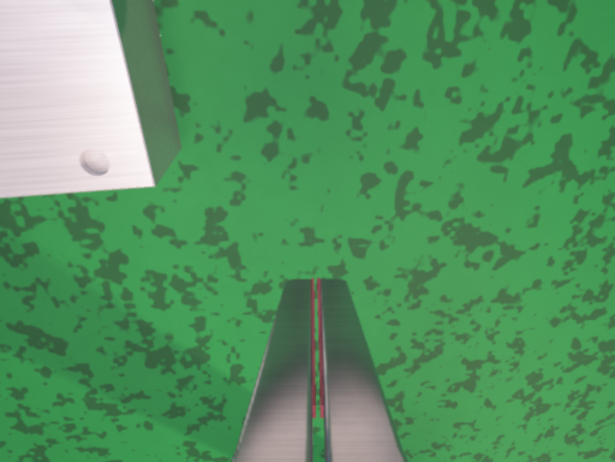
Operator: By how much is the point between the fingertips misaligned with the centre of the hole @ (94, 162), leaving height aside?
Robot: approximately 0.069 m
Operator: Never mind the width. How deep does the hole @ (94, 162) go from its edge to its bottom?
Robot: approximately 0.004 m
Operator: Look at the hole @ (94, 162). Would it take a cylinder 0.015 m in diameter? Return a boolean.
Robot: false
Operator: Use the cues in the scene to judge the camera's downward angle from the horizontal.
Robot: approximately 62°
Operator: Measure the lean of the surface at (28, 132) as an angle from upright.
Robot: approximately 90°
